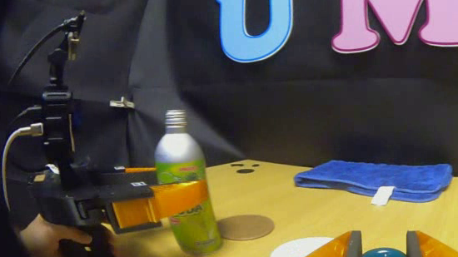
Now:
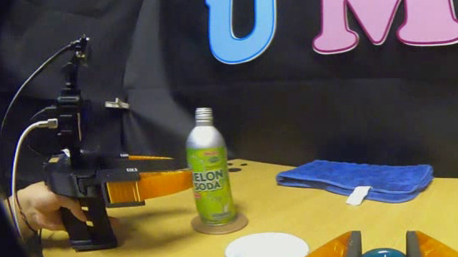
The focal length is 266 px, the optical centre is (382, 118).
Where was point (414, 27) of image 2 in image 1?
[435, 28]
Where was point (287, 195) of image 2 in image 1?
[308, 197]
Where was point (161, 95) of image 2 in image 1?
[168, 94]
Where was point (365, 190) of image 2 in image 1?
[390, 190]
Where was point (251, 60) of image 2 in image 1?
[266, 58]
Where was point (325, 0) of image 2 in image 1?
out of view
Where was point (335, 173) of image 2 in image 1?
[355, 173]
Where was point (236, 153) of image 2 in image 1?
[247, 153]
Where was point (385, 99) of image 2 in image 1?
[406, 99]
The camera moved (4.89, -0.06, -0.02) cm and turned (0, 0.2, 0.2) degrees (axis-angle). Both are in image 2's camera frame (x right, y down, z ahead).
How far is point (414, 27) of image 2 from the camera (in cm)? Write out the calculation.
Match in image 1: (435, 28)
Lens distortion: too large to triangulate
Depth ≈ 59.0 cm
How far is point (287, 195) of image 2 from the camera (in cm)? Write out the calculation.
Match in image 1: (308, 197)
Lens distortion: too large to triangulate
Depth ≈ 55.2 cm
